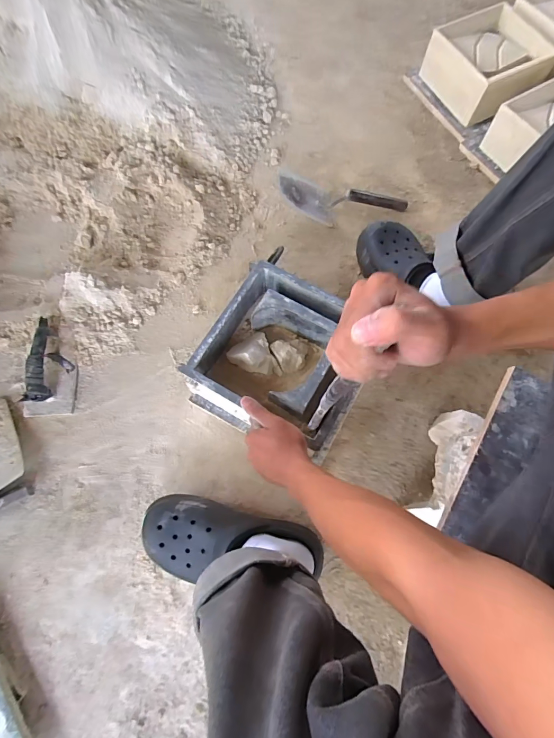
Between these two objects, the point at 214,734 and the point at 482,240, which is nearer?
the point at 214,734

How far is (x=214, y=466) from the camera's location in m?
0.633

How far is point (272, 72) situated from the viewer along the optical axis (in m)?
0.933

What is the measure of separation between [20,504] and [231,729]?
1.888 feet

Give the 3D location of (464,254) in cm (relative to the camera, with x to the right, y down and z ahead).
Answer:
(28.0, -17.0, 55.2)

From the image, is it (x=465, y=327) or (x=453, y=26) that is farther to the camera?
(x=453, y=26)

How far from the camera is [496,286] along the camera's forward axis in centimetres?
52.6

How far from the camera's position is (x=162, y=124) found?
2.561 feet

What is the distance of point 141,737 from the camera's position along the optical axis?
0.535 metres

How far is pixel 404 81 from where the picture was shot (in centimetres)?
94.0

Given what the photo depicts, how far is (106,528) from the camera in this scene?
61.1 centimetres

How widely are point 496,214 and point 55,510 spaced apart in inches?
32.14

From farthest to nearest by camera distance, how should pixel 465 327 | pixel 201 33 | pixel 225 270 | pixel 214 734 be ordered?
pixel 201 33, pixel 225 270, pixel 465 327, pixel 214 734

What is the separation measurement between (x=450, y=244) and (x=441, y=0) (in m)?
0.985

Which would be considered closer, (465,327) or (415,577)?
(415,577)

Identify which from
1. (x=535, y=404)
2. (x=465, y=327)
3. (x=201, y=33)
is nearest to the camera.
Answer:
(x=465, y=327)

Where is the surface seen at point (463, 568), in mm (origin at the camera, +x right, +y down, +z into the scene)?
(105, 113, 209)

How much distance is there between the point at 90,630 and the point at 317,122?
1131 millimetres

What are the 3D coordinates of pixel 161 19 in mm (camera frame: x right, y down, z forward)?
(-236, -715, 756)

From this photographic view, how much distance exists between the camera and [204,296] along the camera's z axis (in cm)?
73.6

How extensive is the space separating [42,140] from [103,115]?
13.9cm

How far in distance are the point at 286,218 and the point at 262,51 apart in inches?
20.01

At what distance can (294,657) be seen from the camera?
0.790 ft
